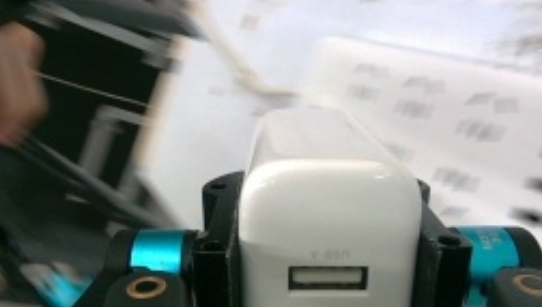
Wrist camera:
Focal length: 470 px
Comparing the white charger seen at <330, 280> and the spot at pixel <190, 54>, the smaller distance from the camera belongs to the white charger seen at <330, 280>.
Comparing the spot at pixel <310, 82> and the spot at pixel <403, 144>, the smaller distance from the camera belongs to the spot at pixel <403, 144>.
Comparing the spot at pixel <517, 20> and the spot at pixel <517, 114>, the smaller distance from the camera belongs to the spot at pixel <517, 114>.
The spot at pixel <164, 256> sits 83 mm from the camera.
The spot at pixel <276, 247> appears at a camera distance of 80 mm.
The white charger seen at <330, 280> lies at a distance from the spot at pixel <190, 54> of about 521 mm.
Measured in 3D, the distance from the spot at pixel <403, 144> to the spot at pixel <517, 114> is 59 mm.
